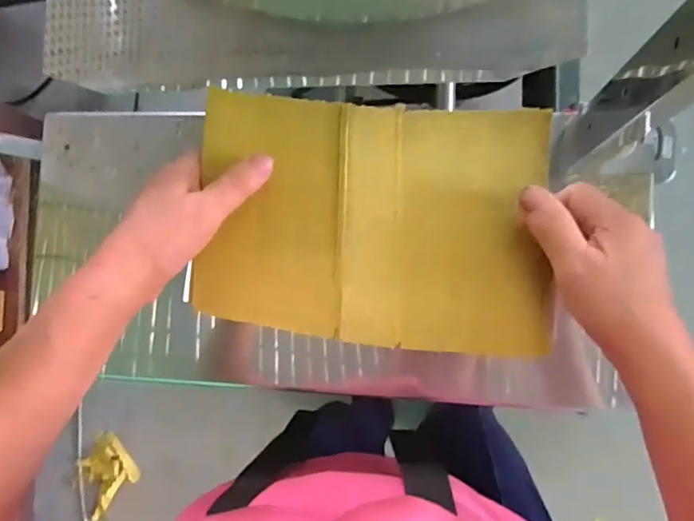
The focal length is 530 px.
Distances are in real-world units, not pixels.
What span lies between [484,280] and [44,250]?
44.9cm

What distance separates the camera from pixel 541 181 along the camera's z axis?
346 millimetres

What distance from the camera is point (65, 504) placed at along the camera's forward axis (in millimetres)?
1241

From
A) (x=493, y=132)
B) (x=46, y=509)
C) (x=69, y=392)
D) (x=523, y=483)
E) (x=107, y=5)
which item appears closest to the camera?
(x=69, y=392)

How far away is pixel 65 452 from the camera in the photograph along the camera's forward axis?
4.153ft

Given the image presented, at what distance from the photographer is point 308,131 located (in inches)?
14.23

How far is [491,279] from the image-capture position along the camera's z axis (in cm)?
34.3

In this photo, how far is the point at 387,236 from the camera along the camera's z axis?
0.353 meters

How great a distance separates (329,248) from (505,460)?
0.352m

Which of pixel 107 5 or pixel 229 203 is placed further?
pixel 107 5

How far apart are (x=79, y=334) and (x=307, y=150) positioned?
0.600 ft

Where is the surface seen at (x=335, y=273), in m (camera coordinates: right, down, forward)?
(-0.008, 0.009, 0.355)

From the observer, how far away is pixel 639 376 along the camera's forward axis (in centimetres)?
29.5

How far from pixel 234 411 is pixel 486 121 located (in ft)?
3.529

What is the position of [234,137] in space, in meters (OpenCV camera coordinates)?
(-0.078, -0.086, 0.366)

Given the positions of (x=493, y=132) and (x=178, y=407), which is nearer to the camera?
(x=493, y=132)

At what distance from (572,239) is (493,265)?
2.02 inches

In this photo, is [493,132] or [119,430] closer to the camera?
[493,132]

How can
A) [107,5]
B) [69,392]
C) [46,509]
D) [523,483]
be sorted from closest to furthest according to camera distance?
[69,392] → [523,483] → [107,5] → [46,509]

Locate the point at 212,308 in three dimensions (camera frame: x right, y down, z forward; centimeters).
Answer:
(-9.2, 3.3, 36.2)

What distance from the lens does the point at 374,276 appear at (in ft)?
1.156

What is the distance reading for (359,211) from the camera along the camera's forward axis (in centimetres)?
35.5

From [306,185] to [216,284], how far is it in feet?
0.301
